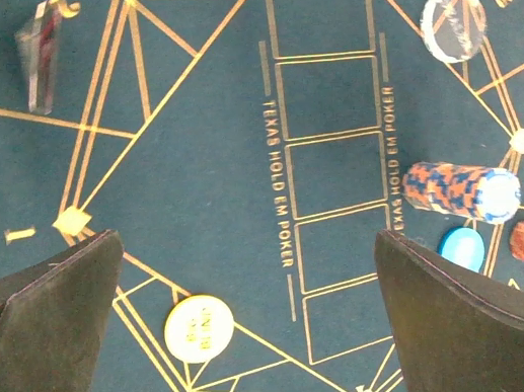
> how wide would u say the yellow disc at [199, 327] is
5.2 cm
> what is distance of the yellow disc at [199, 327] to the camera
32.3 cm
